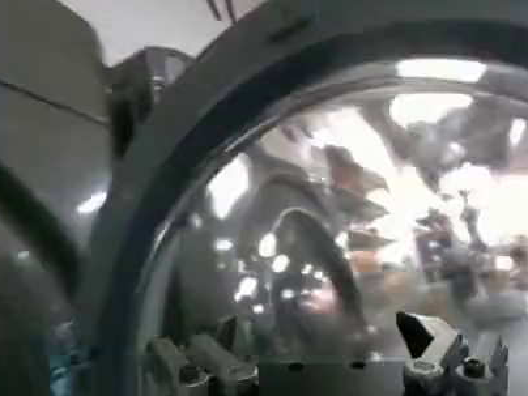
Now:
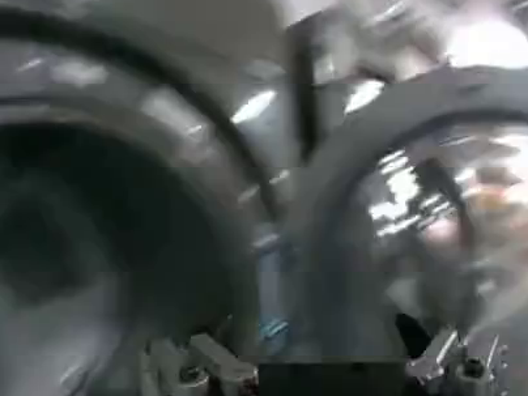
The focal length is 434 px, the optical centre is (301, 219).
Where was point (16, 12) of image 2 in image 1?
out of view
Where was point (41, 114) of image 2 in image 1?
out of view
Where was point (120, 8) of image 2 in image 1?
out of view
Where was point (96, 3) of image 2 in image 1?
out of view
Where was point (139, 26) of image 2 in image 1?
out of view
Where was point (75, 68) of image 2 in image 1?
out of view
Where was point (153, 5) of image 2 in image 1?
out of view
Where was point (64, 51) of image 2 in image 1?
out of view
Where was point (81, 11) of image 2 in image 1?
out of view
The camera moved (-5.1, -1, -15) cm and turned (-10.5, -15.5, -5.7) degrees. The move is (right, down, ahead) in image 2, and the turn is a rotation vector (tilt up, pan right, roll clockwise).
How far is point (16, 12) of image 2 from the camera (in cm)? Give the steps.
In image 1: out of view, so can't triangulate
Depth ≈ 36.7 cm
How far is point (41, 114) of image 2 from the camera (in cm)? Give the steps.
In image 1: out of view, so can't triangulate
Depth ≈ 39.4 cm
